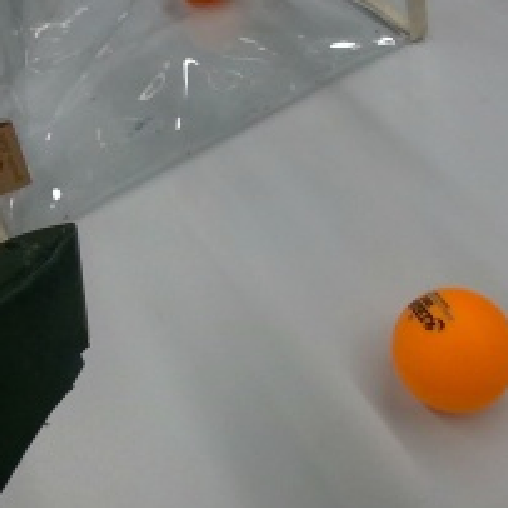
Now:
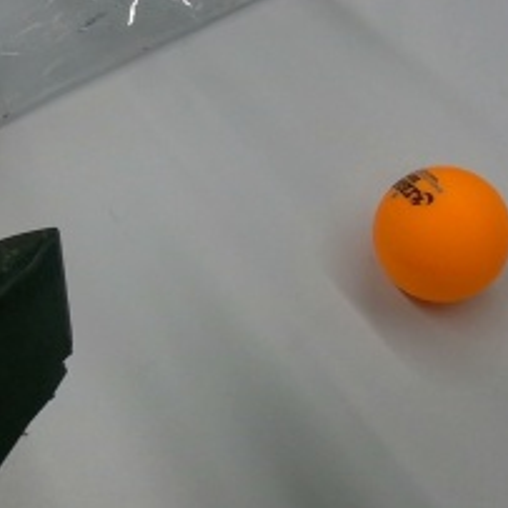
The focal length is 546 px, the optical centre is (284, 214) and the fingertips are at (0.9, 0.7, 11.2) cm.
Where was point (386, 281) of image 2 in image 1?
[406, 395]
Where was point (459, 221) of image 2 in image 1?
[469, 344]
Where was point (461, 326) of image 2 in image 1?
[476, 435]
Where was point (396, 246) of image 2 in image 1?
[414, 366]
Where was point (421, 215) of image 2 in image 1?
[435, 340]
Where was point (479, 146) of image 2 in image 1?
[492, 252]
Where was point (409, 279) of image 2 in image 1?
[427, 394]
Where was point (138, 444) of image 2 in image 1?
out of view
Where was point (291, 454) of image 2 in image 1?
out of view
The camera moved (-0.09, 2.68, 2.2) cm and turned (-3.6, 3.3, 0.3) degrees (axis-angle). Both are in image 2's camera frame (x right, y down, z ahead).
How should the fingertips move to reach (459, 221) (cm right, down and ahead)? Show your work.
In image 1: (469, 344)
Lens distortion: small
With the camera's turn undone = (469, 344) rotated by (3.6, -3.3, -0.3) degrees = (433, 305)
Shift in y = 305 - 221 = 84 px
Pixels from centre = 305 - 214 = 91 px
Depth = (focal length * move down - pixels from centre * move ahead) / shift = (546 * 2.68 - 91 * 2.2) / 84 = (1463.28 - 200.2) / 84 = 1263.08 / 84 = 15.0 cm
Right of the camera = (x - centre x) * depth / focal length = (459 - 284) * 15.0 / 546 = 4.8 cm
Down from the camera = (y - centre y) * depth / focal length = (221 - 214) * 15.0 / 546 = 0.2 cm
Offset = (right, down, depth) - fingertips = (4.8, 0.2, 15.0) - (0.9, 0.7, 11.2) = (3.9, -0.5, 3.8) cm
Is that point where the fingertips would close? no
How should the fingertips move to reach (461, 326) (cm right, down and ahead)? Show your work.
In image 1: (476, 435)
Lens distortion: small
With the camera's turn undone = (476, 435) rotated by (3.6, -3.3, -0.3) degrees = (438, 392)
Shift in y = 392 - 326 = 66 px
Pixels from centre = 392 - 214 = 178 px
Depth = (focal length * move down - pixels from centre * move ahead) / shift = (546 * 2.68 - 178 * 2.2) / 66 = (1463.28 - 391.6) / 66 = 1071.68 / 66 = 16.2 cm
Right of the camera = (x - centre x) * depth / focal length = (461 - 284) * 16.2 / 546 = 5.3 cm
Down from the camera = (y - centre y) * depth / focal length = (326 - 214) * 16.2 / 546 = 3.3 cm
Offset = (right, down, depth) - fingertips = (5.3, 3.3, 16.2) - (0.9, 0.7, 11.2) = (4.4, 2.6, 5.0) cm
Is that point where the fingertips would close? no
